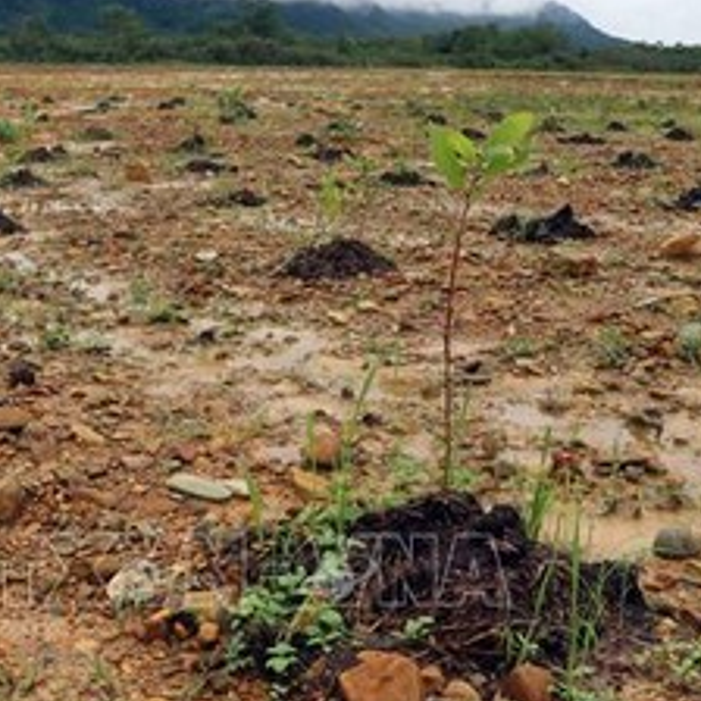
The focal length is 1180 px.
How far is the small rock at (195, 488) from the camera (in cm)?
364.3
